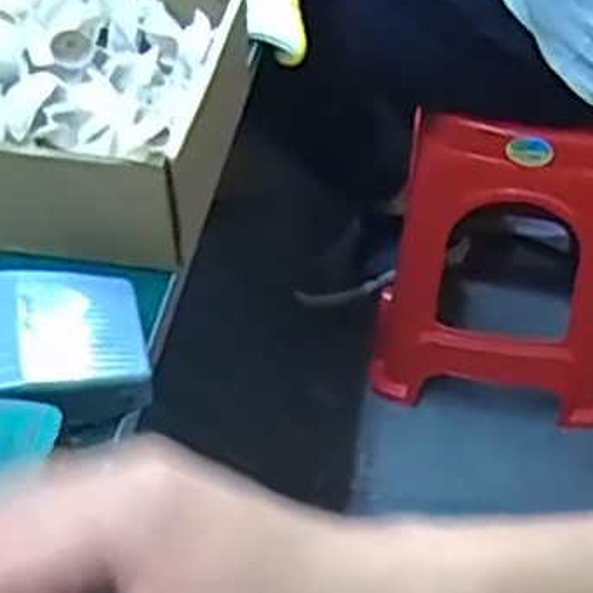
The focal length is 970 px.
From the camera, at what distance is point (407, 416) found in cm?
136.8

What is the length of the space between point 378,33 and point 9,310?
724 mm

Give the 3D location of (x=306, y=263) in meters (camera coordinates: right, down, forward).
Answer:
(0.019, -0.047, 1.472)

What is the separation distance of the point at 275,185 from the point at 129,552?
1.153m

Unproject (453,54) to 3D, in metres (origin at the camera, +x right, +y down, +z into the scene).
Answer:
(0.172, -0.260, 1.071)

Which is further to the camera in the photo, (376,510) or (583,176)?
(376,510)

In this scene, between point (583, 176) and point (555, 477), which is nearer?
point (583, 176)

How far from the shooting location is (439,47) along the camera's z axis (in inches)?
42.11

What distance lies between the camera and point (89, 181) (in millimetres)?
511

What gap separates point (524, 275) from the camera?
1.634 m

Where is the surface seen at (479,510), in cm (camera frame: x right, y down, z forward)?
(24.4, 28.7, 126.3)

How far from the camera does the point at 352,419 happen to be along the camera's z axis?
4.506 ft

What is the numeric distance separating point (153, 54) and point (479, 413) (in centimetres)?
87.6

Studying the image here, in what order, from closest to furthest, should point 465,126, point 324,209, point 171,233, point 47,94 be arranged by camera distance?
point 171,233, point 47,94, point 465,126, point 324,209

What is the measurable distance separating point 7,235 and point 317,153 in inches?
31.75

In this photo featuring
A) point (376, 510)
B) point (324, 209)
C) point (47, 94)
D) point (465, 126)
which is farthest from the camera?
point (324, 209)

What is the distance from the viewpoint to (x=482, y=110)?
112.2cm

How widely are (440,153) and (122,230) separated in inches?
28.55

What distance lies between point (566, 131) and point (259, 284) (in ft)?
1.845

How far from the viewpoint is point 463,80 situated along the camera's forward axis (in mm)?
1097

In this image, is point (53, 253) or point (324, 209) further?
point (324, 209)

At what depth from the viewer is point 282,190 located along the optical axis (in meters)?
1.408

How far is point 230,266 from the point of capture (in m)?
1.488
